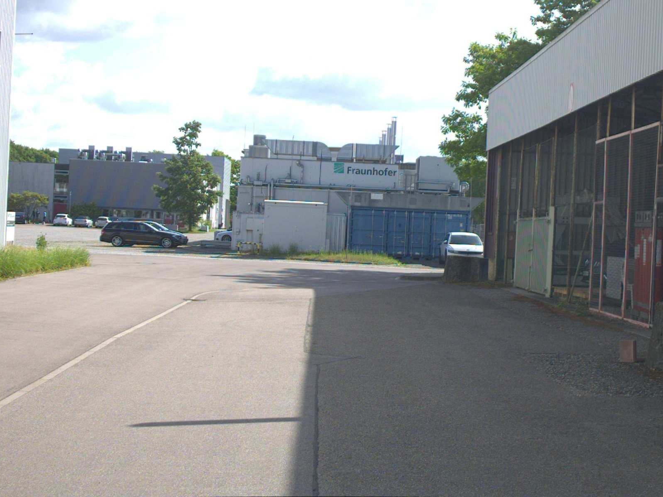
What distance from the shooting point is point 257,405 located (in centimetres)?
1225

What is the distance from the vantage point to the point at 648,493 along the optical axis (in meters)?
8.51

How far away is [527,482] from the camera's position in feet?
28.8

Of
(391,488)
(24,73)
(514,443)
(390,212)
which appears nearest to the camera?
(391,488)

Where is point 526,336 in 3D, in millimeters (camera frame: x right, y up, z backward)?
(2851, -1280, -20874)

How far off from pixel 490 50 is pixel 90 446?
43995mm

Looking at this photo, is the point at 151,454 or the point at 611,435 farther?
the point at 611,435

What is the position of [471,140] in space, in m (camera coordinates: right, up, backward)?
(5.19, 3.97, -52.57)

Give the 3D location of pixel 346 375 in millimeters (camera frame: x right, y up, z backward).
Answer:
(160, -1320, -14841)

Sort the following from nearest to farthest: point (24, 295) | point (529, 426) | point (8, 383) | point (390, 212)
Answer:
point (529, 426) < point (8, 383) < point (24, 295) < point (390, 212)

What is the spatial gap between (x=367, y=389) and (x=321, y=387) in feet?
1.48

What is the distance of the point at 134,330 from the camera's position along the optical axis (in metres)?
20.2

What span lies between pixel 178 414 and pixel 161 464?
2431 millimetres

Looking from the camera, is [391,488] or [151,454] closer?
[391,488]

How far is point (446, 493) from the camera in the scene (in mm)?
8390

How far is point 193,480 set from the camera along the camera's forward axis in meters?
8.65

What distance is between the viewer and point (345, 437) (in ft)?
34.6

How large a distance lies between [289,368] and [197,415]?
3.89 metres

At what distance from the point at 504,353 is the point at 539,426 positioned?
259 inches

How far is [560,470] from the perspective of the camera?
30.3 ft

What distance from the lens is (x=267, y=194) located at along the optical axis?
76.7 meters

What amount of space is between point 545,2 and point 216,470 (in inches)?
1548
